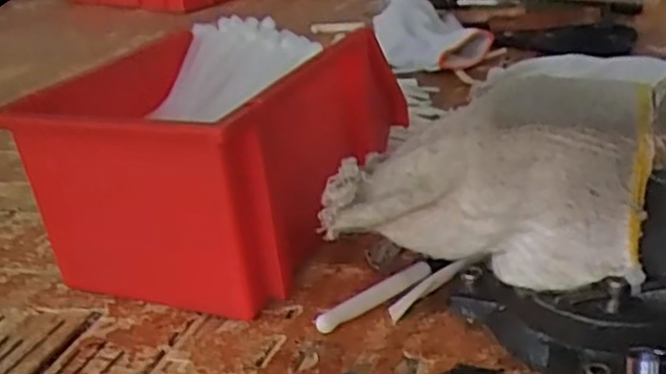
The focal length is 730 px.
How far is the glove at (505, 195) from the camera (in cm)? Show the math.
Edges: (328, 184), (644, 205)
True size ≈ 14.7 cm
Size in the image = √((644 - 328)² + (205 - 184)²) = 317 px
Distance = focal length · true size / size in the image = 730 · 14.7 / 317 = 33.9 cm
